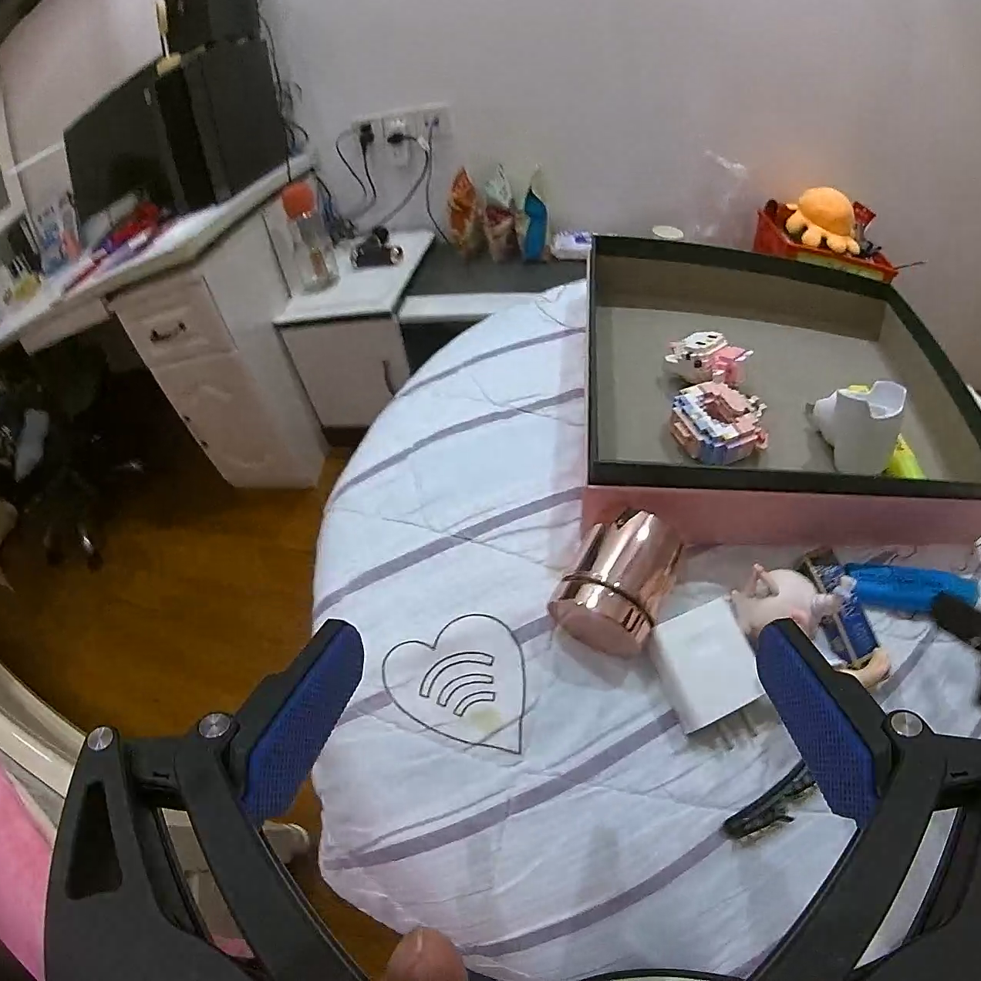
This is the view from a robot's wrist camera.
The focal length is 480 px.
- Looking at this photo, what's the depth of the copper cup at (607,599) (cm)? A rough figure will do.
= 18
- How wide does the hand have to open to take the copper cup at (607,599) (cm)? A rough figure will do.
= 4
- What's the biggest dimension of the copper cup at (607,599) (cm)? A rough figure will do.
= 6
